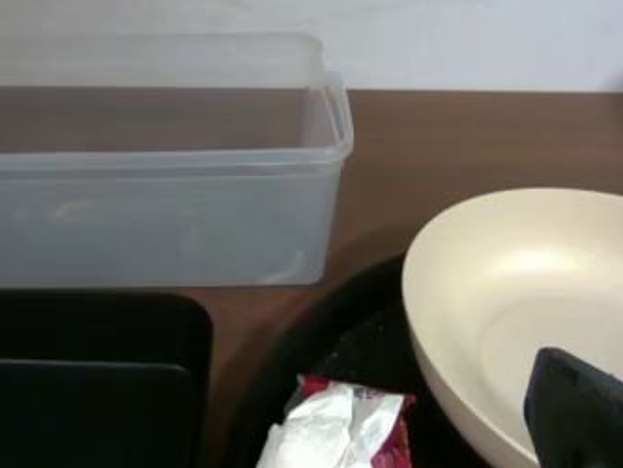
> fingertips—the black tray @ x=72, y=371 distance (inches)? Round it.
9
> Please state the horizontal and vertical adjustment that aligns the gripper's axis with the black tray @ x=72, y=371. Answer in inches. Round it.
3 to the left, 6 down
